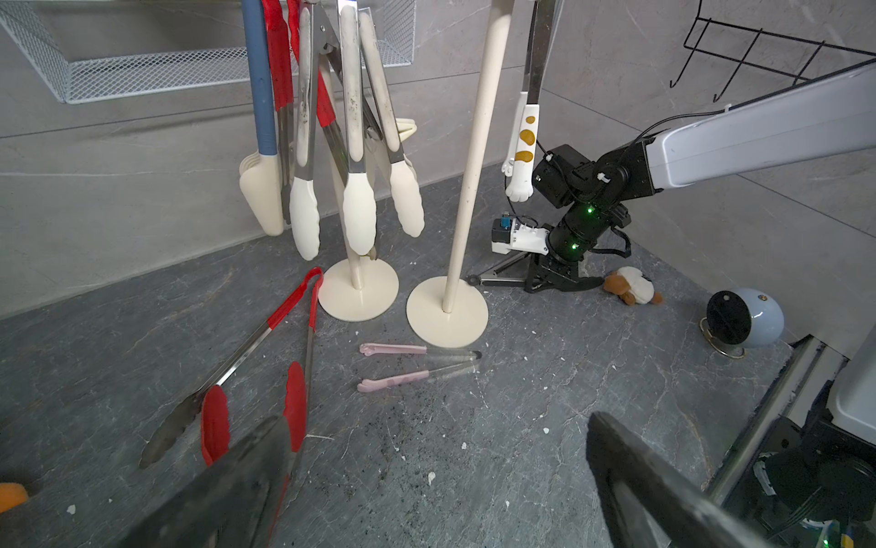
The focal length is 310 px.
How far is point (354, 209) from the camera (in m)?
0.326
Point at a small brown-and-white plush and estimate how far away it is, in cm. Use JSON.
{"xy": [628, 282], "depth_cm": 55.7}
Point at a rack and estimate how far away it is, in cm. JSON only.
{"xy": [89, 81], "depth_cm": 35.1}
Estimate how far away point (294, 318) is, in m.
0.496
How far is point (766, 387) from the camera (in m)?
0.470
